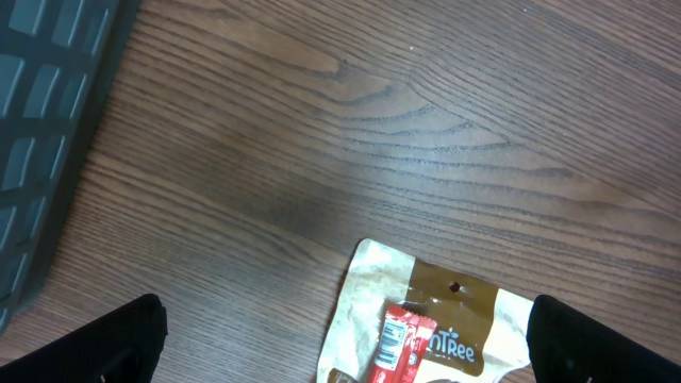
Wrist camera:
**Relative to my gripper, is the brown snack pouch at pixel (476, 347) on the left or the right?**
Right.

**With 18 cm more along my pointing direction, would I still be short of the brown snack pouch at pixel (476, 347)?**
No.

